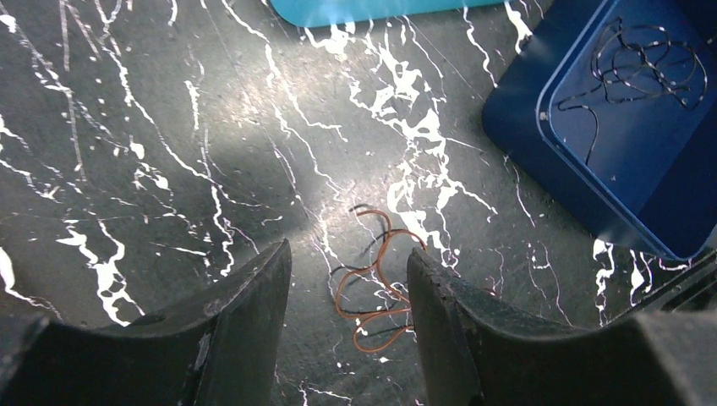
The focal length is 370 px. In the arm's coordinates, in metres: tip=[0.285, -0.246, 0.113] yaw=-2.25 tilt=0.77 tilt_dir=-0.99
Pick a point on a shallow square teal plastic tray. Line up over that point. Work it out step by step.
Shallow square teal plastic tray: pixel (320, 17)
Spot straight below the gripper: (306, 212)
Offset right in the image ~ 0.009 m
Offset up in the image ~ 0.119 m
Image right, in the arm's axes = (cos(yaw), sin(yaw)) = (cos(-2.25), sin(-2.25)) = (-0.628, -0.778)
Image up, in the arm's axes = (-sin(yaw), cos(yaw)) = (0.778, -0.628)
Move = offset right * image right + offset up * image up = 0.009 * (-0.628, -0.778) + 0.119 * (0.778, -0.628) = (0.087, -0.082) m
New position = tip + move = (0.285, -0.246) + (0.087, -0.082) = (0.372, -0.328) m
Distance to move = sqrt(0.087**2 + (-0.082)**2) = 0.120 m
Already lined up (within 0.02 m)? 0.120 >= 0.02, so no
